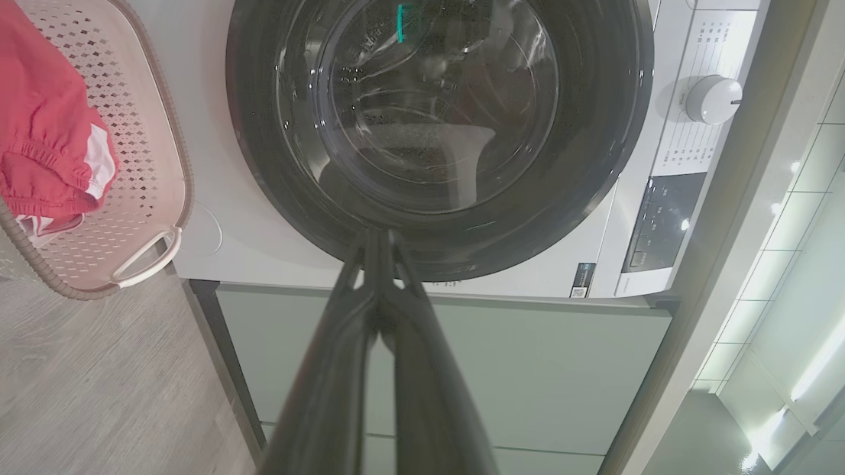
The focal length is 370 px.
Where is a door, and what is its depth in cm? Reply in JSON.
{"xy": [435, 92], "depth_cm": 50.1}
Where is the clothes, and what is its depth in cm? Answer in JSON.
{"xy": [16, 114], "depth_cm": 34.8}
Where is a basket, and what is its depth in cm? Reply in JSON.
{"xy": [153, 153], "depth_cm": 50.8}
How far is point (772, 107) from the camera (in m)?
0.450
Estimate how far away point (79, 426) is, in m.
0.515
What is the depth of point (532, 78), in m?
0.457
